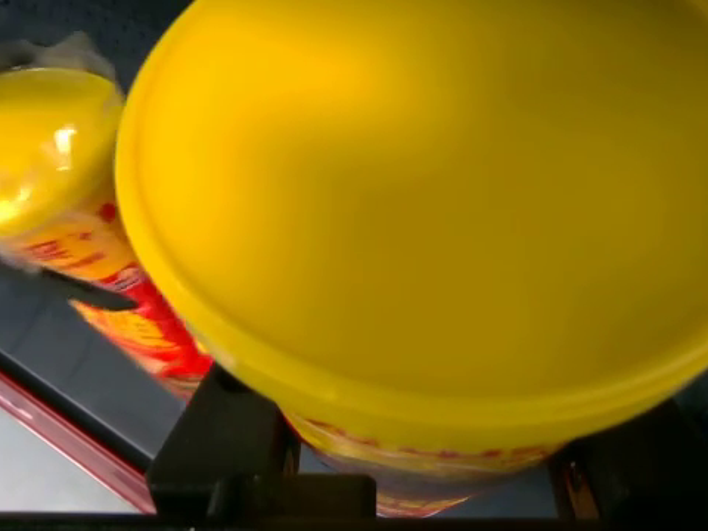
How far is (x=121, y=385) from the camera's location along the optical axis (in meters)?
0.32

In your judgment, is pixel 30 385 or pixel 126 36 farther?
pixel 126 36

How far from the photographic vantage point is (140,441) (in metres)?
0.30

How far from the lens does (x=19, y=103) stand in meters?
0.14

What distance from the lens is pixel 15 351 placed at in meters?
0.34

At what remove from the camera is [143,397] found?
1.032ft

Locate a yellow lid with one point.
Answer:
(463, 192)

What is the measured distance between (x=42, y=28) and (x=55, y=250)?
1.719 ft

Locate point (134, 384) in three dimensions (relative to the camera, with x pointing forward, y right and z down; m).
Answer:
(0.321, -0.142, 0.078)

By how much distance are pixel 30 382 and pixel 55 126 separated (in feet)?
0.85

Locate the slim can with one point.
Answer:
[22,162]

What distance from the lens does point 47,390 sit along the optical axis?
0.32 meters

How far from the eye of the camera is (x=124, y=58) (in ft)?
1.67

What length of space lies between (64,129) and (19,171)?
0.02m

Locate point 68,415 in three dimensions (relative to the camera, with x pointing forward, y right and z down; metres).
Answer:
(0.318, -0.183, 0.097)

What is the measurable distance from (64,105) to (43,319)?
268mm

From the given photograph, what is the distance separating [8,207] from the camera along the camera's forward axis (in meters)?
0.13
